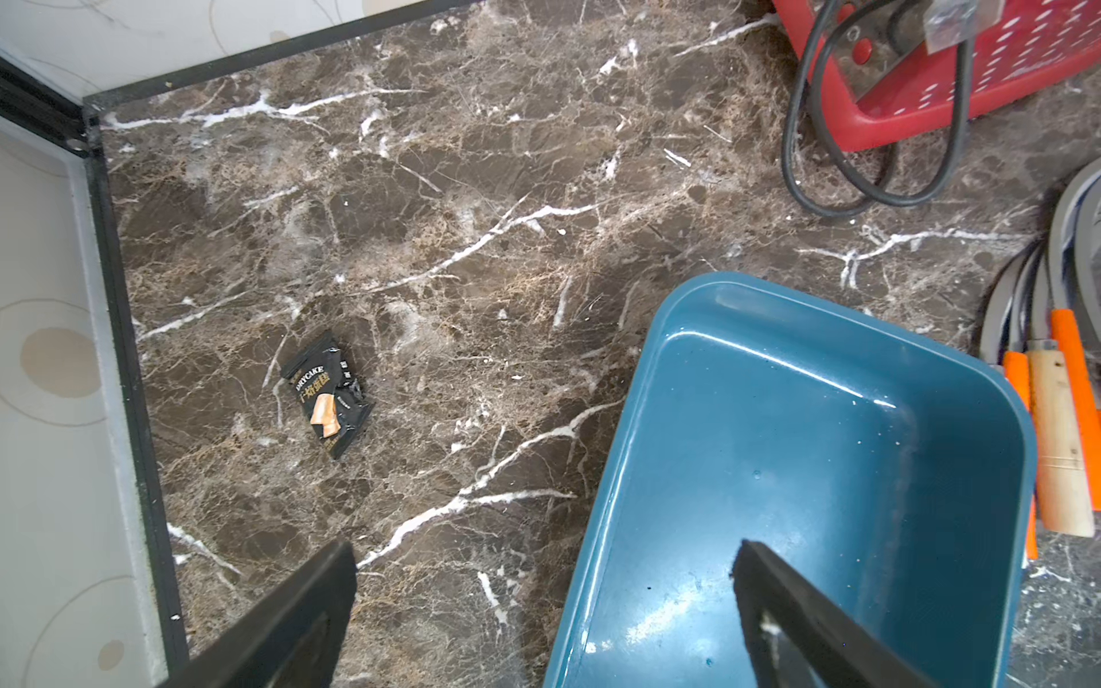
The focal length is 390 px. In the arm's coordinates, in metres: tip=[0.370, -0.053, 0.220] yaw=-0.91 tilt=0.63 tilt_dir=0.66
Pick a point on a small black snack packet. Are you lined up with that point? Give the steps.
Small black snack packet: pixel (319, 376)
Spot straight below the gripper: (545, 457)
Gap right in the picture ≈ -0.168 m
Gap up in the picture ≈ 0.058 m
Picture right, in the arm's axes = (cos(yaw), sin(yaw)) = (cos(-0.91), sin(-0.91)) = (0.614, -0.790)
Picture up, in the arm's axes = (-sin(yaw), cos(yaw)) = (0.790, 0.614)
Move = gap right × picture right + gap up × picture up = -0.168 × (0.614, -0.790) + 0.058 × (0.790, 0.614) = (-0.057, 0.168) m
Target = tip + move = (0.370, -0.053) + (-0.057, 0.168) = (0.313, 0.115) m
Distance to move = √((-0.057)² + 0.168²) = 0.177 m
Lined up (within 0.02 m)? 0.177 ≥ 0.02, so no
